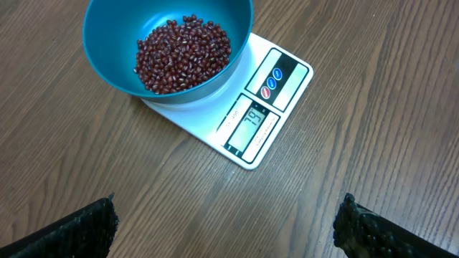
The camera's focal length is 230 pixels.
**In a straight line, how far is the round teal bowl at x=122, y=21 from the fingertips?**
about 26.5 cm

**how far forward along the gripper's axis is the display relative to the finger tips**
about 18.2 cm

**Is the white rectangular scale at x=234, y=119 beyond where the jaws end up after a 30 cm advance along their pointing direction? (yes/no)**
no

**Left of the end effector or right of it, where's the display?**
right

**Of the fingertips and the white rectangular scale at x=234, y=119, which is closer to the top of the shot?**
the white rectangular scale at x=234, y=119

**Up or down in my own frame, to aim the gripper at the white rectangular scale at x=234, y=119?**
down

